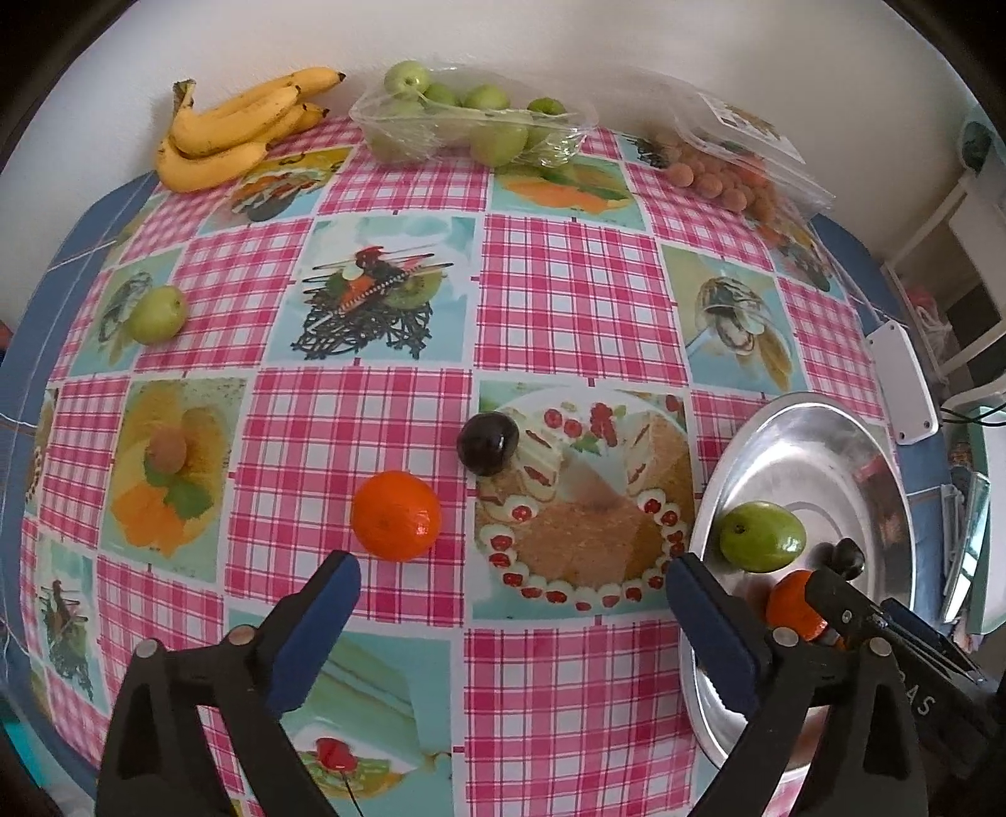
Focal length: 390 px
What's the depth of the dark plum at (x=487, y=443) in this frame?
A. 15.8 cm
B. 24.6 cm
A. 15.8 cm
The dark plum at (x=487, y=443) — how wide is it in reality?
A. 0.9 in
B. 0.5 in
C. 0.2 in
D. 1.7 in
A. 0.9 in
